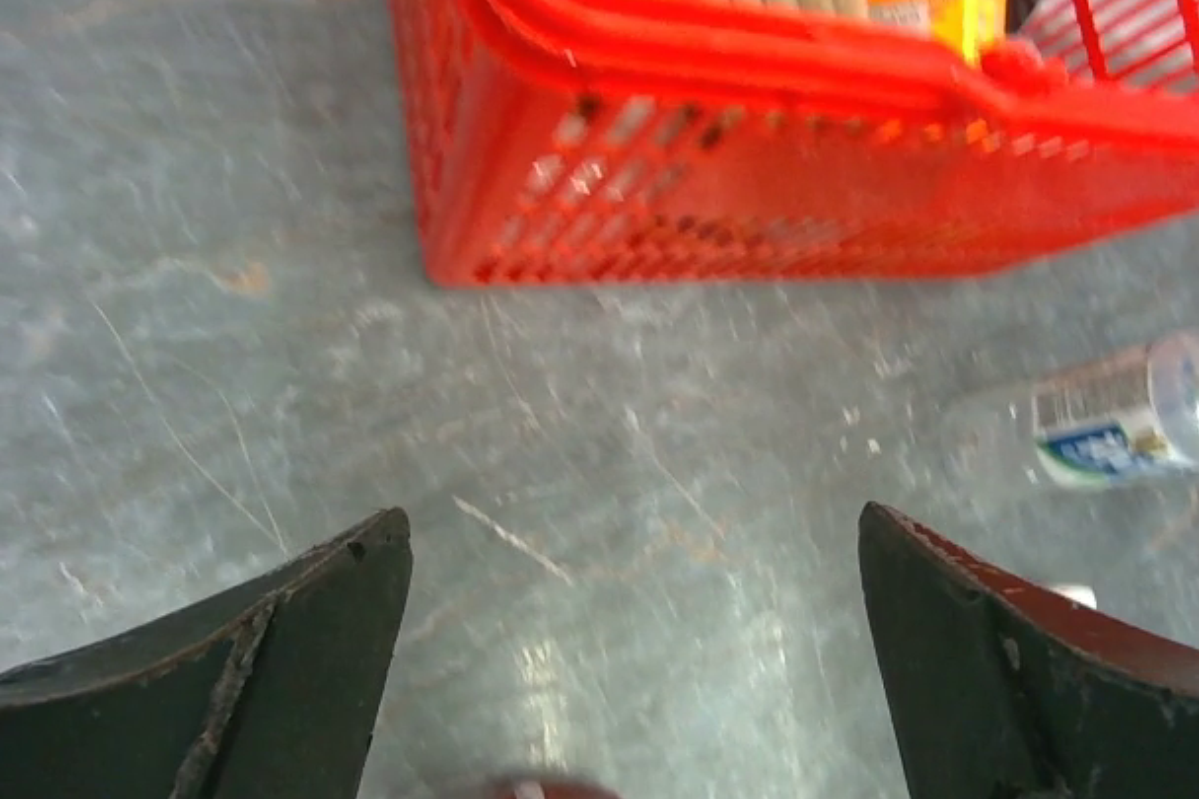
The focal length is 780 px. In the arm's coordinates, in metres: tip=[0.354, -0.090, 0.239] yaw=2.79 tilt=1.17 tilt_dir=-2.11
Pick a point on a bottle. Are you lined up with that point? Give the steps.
Bottle: pixel (1172, 405)
Where the gripper would land if it went straight down: (436, 585)
Error right in the image: about 0.314 m
Error up in the image: about 0.082 m
Image right, in the arm's axes = (cos(yaw), sin(yaw)) = (cos(2.79), sin(2.79)) = (-0.939, 0.344)
Image up, in the arm's axes = (-sin(yaw), cos(yaw)) = (-0.344, -0.939)
Move = error right * image right + error up * image up = 0.314 * (-0.939, 0.344) + 0.082 * (-0.344, -0.939) = (-0.323, 0.031) m
Target = tip + move = (0.354, -0.090) + (-0.323, 0.031) = (0.031, -0.059) m
Distance to move = sqrt((-0.323)^2 + 0.031^2) = 0.324 m
Lined up (within 0.02 m)? 0.324 >= 0.02, so no
